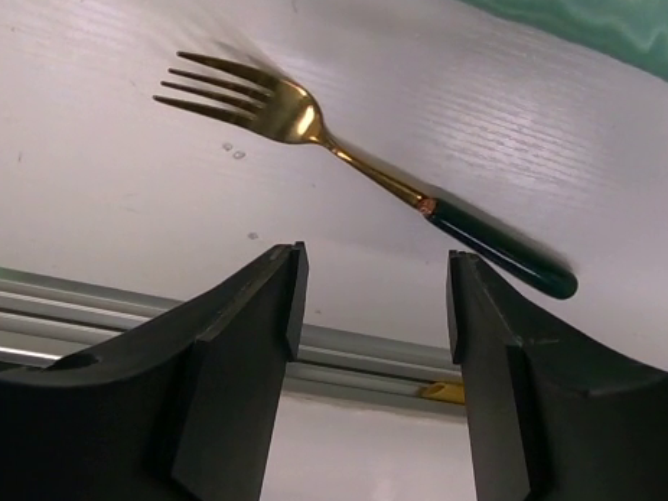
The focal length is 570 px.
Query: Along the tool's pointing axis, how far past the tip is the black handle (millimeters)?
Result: Approximately 55 millimeters.
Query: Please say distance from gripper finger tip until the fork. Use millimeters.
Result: About 82 millimeters.
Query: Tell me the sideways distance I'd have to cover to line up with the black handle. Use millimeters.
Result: Close to 39 millimeters right.
